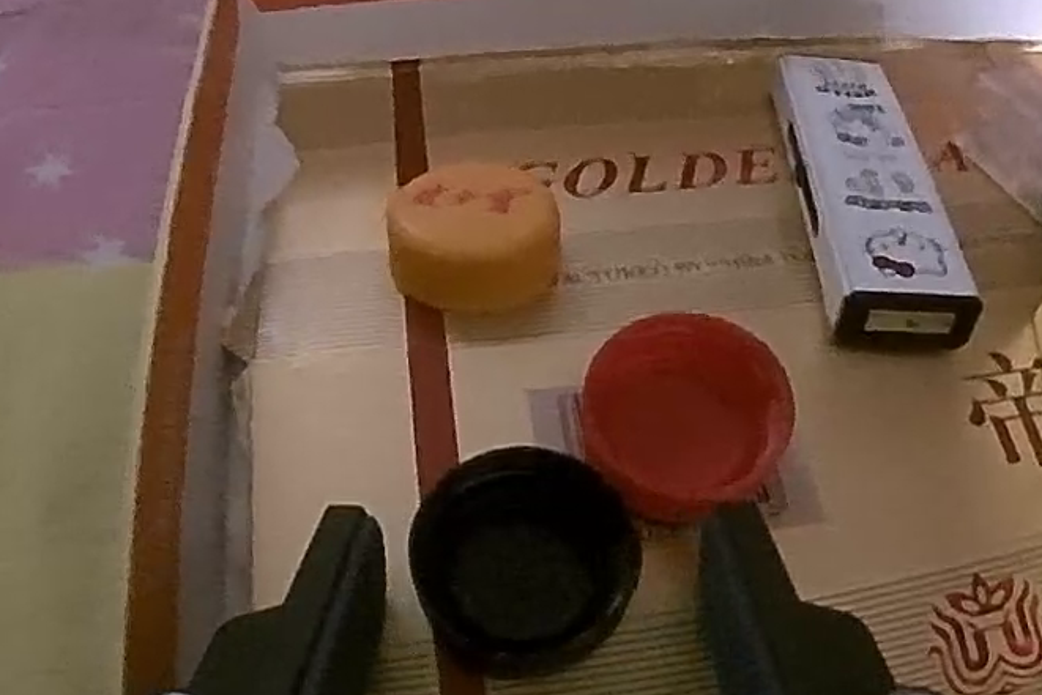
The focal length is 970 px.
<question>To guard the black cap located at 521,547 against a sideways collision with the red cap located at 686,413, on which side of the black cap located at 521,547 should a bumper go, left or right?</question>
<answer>right</answer>
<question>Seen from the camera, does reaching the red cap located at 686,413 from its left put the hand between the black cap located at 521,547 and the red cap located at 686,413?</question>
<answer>yes</answer>
